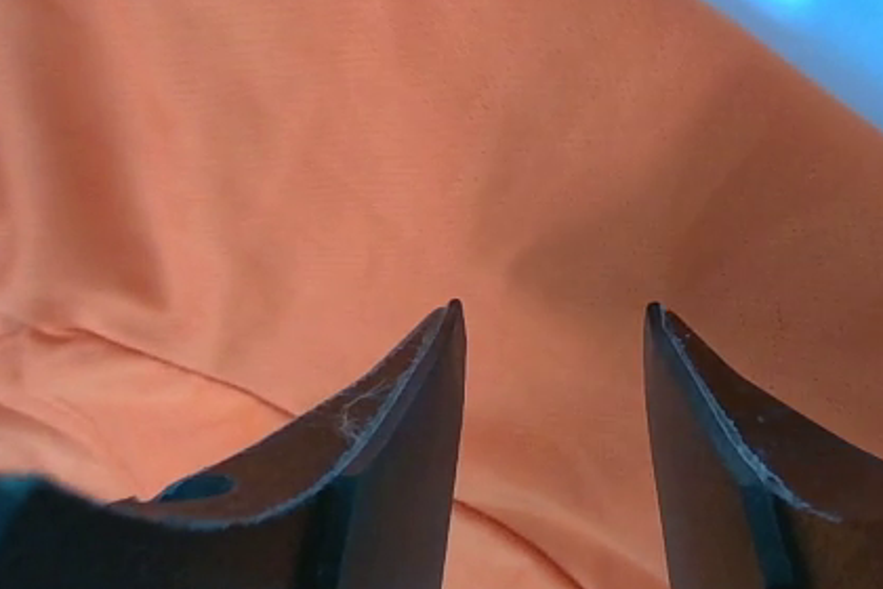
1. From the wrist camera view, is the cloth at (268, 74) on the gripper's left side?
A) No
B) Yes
B
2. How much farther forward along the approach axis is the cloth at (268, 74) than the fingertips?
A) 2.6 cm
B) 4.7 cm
B
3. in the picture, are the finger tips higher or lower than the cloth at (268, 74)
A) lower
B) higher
A
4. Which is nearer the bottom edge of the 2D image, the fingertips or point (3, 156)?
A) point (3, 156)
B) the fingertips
B
